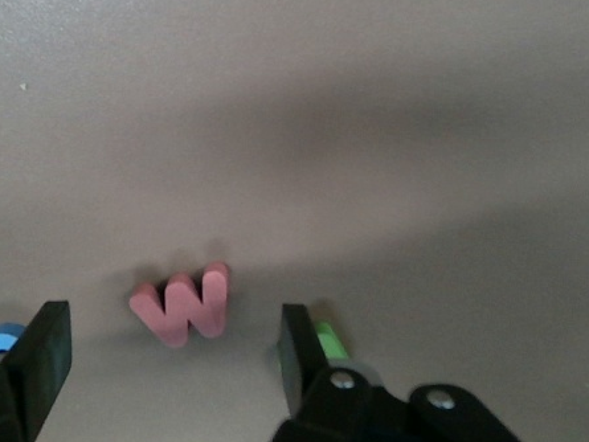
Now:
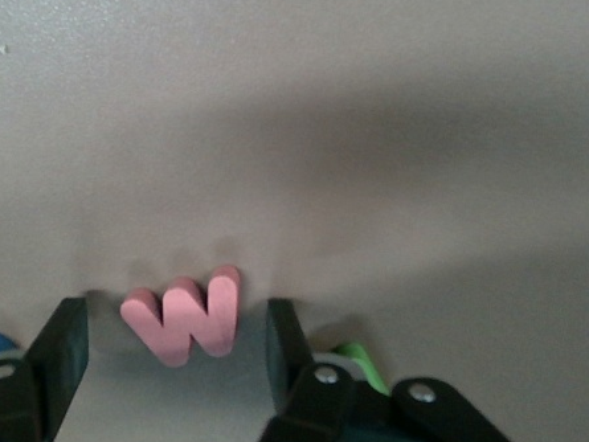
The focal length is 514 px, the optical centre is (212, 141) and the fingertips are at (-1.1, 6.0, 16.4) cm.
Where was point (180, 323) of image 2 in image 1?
[179, 311]
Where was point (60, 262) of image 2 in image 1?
[75, 263]
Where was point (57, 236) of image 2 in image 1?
[72, 241]
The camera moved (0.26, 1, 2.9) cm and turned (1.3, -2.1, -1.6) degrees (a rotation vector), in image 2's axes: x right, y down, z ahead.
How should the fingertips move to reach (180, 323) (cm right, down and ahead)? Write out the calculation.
Match in image 1: (179, 311)
Lens distortion: small
Corrected for the turn = (179, 311) rotated by (-1.3, 2.1, 1.6) degrees = (193, 323)
Disparity in x = 193 - 180 = 13 px
Pixels from centre = 193 - 212 = -19 px
Depth = (focal length * move right - pixels from centre * move ahead) / disparity = (514 * 0.26 - (-19) * 2.9) / 13 = (133.64 - (-55.1)) / 13 = 188.74 / 13 = 14.5 cm
Right of the camera = (x - centre x) * depth / focal length = (180 - 212) * 14.5 / 514 = -0.9 cm
Down from the camera = (y - centre y) * depth / focal length = (323 - 141) * 14.5 / 514 = 5.1 cm
From the fingertips = (right, down, depth) - fingertips = (-0.9, 5.1, 14.5) - (-1.1, 6.0, 16.4) = (0.2, -0.9, -1.9) cm
Would closing now pinch that exact spot? maybe
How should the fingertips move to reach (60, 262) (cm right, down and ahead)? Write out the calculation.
Match in image 1: (75, 263)
Lens distortion: small
Corrected for the turn = (75, 263) rotated by (-1.3, 2.1, 1.6) degrees = (91, 271)
Disparity in x = 91 - 60 = 31 px
Pixels from centre = 91 - 212 = -121 px
Depth = (focal length * move right - pixels from centre * move ahead) / disparity = (514 * 0.26 - (-121) * 2.9) / 31 = (133.64 - (-350.9)) / 31 = 484.54 / 31 = 15.6 cm
Right of the camera = (x - centre x) * depth / focal length = (60 - 212) * 15.6 / 514 = -4.6 cm
Down from the camera = (y - centre y) * depth / focal length = (262 - 141) * 15.6 / 514 = 3.7 cm
From the fingertips = (right, down, depth) - fingertips = (-4.6, 3.7, 15.6) - (-1.1, 6.0, 16.4) = (-3.5, -2.3, -0.8) cm
Would closing now pinch that exact spot? no
